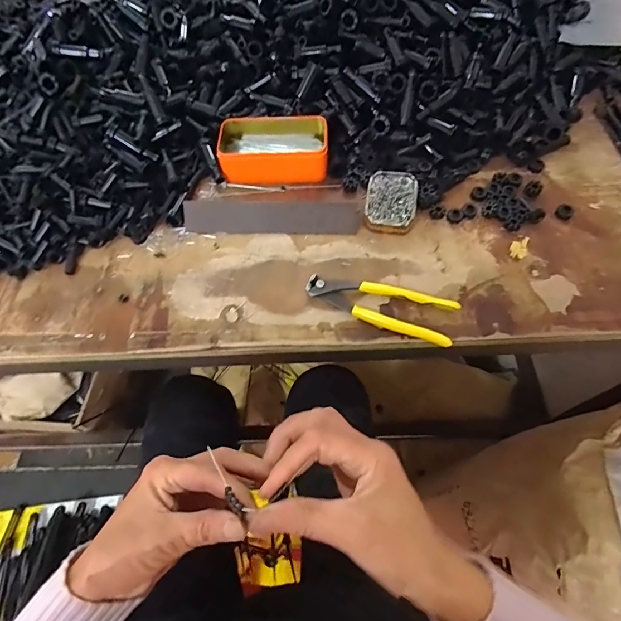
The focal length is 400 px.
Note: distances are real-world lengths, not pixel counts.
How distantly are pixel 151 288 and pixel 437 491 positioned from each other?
68.1cm

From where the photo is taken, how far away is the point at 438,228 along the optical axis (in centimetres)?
49.6

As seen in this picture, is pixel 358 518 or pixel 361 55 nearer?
pixel 358 518

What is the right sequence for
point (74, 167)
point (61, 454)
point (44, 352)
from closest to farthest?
point (44, 352), point (74, 167), point (61, 454)

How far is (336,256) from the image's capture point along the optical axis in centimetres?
48.8

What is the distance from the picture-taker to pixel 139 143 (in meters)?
0.52

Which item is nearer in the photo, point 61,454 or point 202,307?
point 202,307

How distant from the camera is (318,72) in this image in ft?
1.77

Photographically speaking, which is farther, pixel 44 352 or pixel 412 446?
pixel 412 446

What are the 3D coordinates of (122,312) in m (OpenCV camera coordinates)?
(-0.217, 0.002, 0.460)

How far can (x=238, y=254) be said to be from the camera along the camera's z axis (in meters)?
0.49

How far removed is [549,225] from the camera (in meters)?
0.48

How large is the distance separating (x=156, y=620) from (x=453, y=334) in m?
0.43

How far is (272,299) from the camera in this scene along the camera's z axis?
0.46 meters

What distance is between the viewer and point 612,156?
52.5cm

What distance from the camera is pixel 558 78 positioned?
0.57 meters

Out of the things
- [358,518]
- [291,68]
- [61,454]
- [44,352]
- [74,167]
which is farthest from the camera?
[61,454]

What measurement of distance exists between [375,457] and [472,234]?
1.120 ft

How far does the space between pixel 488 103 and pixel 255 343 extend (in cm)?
46.5

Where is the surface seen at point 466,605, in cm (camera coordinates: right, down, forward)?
(9.2, 17.3, 23.4)

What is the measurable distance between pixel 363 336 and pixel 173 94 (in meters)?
0.45

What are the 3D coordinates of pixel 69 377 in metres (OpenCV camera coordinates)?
(-0.566, 0.156, 0.932)

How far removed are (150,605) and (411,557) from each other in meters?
0.34
